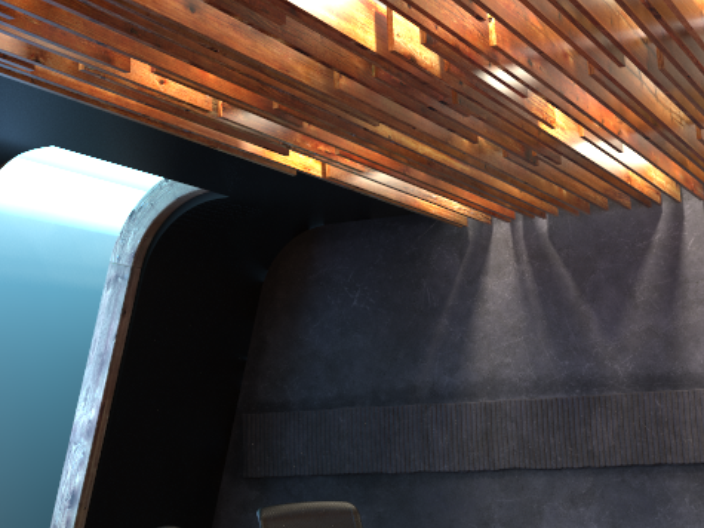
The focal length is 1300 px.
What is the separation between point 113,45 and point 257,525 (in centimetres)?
568

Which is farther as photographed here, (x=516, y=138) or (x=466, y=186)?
(x=466, y=186)

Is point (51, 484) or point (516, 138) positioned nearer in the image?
point (516, 138)

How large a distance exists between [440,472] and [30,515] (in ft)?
9.19

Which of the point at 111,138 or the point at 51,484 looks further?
the point at 51,484

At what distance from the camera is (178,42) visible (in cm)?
462

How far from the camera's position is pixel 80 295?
32.1 feet

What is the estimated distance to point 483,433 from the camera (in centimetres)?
894

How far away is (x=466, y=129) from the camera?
626 cm

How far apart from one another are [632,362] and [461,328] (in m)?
1.20

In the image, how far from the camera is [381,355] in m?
9.34

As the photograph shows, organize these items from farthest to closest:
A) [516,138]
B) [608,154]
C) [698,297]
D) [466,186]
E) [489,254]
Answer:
[489,254] → [698,297] → [466,186] → [608,154] → [516,138]

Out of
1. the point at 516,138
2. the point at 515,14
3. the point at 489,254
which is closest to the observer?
the point at 515,14

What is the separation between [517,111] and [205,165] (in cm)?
210

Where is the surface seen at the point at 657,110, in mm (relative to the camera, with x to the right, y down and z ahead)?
(1420, -712, 6000)

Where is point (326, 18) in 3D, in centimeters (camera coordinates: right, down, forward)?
(-9, -85, 444)

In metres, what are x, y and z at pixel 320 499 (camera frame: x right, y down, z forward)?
(-0.22, 1.63, 9.44)

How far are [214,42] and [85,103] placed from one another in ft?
3.28

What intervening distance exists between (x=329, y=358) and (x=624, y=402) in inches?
85.0

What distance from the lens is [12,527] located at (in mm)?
8950

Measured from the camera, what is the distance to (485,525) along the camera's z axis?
8903mm

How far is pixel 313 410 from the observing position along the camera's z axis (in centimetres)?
953

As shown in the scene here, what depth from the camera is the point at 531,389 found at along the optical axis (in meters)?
8.85
